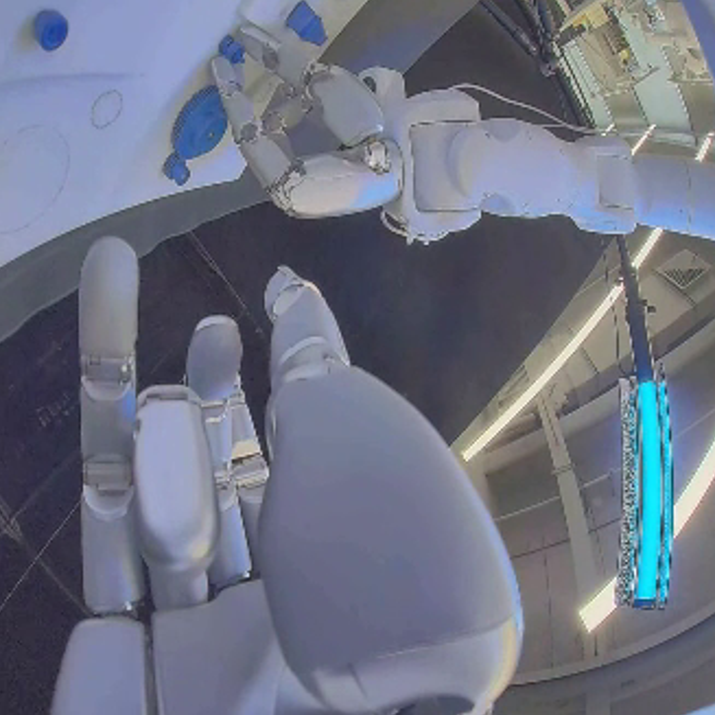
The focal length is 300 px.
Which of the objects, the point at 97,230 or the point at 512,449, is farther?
the point at 512,449

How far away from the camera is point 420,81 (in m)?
0.602

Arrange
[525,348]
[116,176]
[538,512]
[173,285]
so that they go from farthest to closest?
[538,512], [525,348], [173,285], [116,176]

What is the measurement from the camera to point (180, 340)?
0.716 metres

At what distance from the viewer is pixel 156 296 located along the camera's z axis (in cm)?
65.1

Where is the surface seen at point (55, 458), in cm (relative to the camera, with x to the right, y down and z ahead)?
(-68.9, 17.0, 43.0)

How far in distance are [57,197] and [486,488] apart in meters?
3.194

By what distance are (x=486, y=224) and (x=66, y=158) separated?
99.1 centimetres

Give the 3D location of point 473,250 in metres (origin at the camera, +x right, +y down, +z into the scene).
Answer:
(0.377, -0.278, 0.917)

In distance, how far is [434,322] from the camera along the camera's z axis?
1028 millimetres

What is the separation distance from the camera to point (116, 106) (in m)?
0.127

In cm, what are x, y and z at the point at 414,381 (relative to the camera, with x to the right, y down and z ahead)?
(21.8, 7.2, 113.3)

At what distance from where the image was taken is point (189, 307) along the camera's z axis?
729mm

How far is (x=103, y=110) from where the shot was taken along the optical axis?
120 millimetres

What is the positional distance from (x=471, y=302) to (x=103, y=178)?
1.017 m

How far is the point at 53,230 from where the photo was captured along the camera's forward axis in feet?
0.455

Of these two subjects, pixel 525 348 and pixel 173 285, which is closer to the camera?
pixel 173 285

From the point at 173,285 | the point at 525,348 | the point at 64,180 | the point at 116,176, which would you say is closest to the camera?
the point at 64,180

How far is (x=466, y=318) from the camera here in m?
1.020

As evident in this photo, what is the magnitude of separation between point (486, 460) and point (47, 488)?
128.63 inches

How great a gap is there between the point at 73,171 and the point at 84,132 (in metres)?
0.027

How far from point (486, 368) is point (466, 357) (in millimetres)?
98
